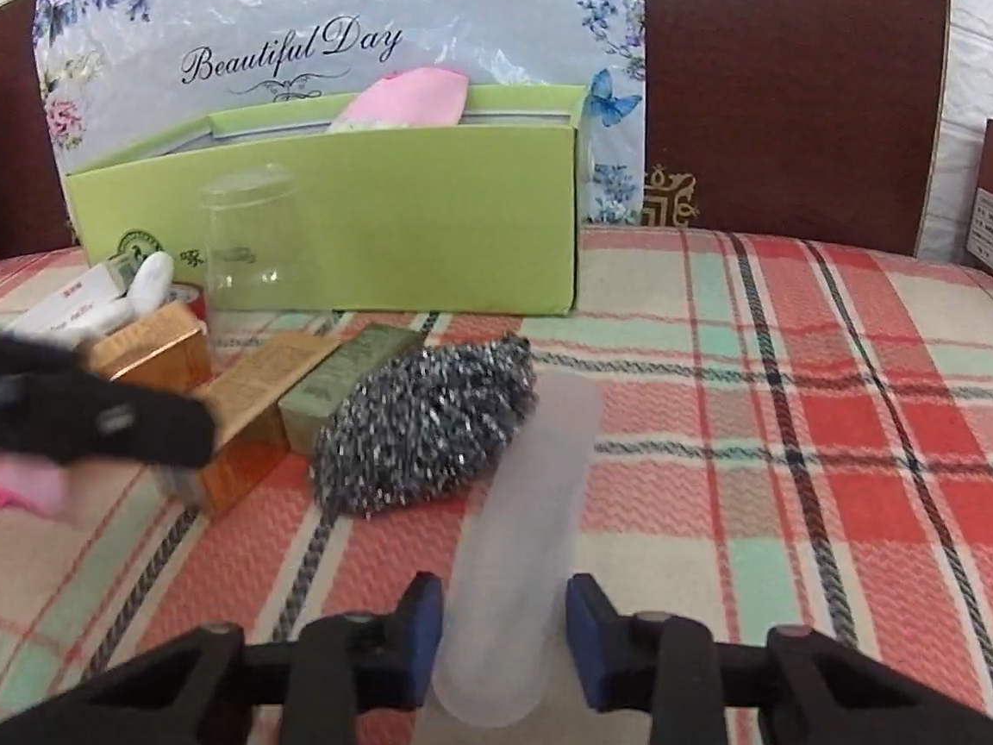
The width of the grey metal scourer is 4.6 cm.
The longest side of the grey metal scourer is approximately 7.1 cm.
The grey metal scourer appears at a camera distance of 19.0 cm.
